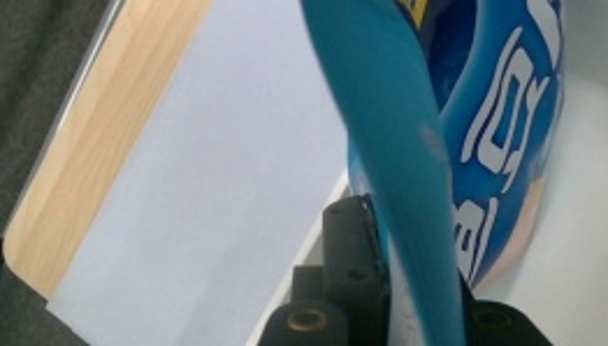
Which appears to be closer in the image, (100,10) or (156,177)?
(156,177)

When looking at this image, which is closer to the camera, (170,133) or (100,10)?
(170,133)

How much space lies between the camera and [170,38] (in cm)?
37.0

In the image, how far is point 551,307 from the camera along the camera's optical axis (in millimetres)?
256

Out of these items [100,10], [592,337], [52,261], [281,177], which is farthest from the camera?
[100,10]

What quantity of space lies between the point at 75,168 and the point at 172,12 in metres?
0.136

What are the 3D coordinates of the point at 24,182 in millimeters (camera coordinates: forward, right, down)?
(1198, -653, 23)

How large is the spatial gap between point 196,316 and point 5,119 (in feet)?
3.754

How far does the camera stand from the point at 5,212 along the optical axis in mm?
1206

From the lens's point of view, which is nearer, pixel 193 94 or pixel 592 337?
pixel 592 337

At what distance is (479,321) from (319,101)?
24.7 cm

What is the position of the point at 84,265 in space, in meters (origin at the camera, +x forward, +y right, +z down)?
(0.348, -0.151, 0.064)

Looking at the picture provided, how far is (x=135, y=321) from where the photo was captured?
0.330 meters

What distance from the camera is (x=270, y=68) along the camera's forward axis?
325 mm

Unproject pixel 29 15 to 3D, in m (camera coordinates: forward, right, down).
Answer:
(1.256, -0.660, -0.377)

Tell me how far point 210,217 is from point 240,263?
0.036 metres

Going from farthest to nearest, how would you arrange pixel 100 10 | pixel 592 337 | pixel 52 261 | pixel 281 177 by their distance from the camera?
pixel 100 10 > pixel 52 261 > pixel 281 177 > pixel 592 337

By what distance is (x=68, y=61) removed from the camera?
1.206 meters

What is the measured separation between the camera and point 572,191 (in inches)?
10.27

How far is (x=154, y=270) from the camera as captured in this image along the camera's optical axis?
0.332m

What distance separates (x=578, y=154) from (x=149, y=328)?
0.279 m

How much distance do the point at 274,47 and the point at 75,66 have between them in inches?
40.36

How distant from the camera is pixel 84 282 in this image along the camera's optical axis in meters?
0.346
